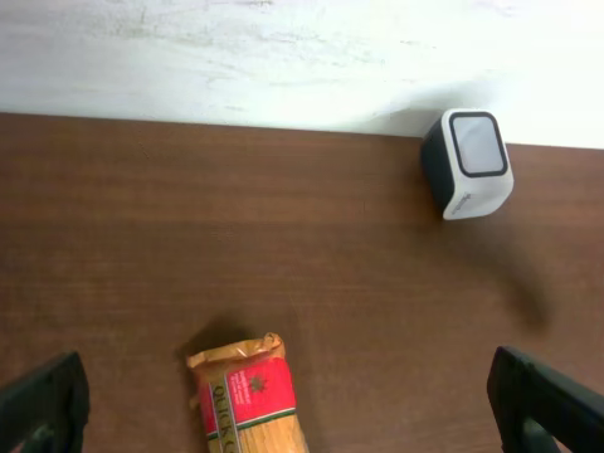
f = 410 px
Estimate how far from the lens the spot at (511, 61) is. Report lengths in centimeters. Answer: 51.1 centimeters.
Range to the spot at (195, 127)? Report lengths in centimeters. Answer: 52.7 centimeters.
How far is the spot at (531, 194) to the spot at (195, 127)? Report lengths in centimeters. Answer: 48.8 centimeters.
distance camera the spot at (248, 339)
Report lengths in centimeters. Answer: 40.7 centimeters.
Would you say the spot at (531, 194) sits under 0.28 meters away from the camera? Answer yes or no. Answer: No.
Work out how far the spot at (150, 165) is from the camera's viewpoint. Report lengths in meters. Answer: 0.483 meters.
